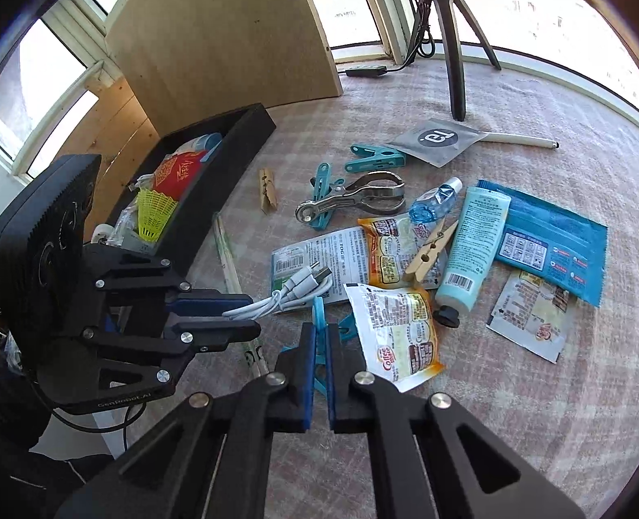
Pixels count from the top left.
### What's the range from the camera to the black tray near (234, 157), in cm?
Somewhere near 26.8 cm.

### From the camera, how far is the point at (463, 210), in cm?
Estimated at 15.6 cm.

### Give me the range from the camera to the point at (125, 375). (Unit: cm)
Roughly 8.5 cm.

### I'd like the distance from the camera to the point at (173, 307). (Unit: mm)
It's about 138 mm away.

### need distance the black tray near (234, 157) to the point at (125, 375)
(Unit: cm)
~25.6 cm

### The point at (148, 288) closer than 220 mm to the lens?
Yep.

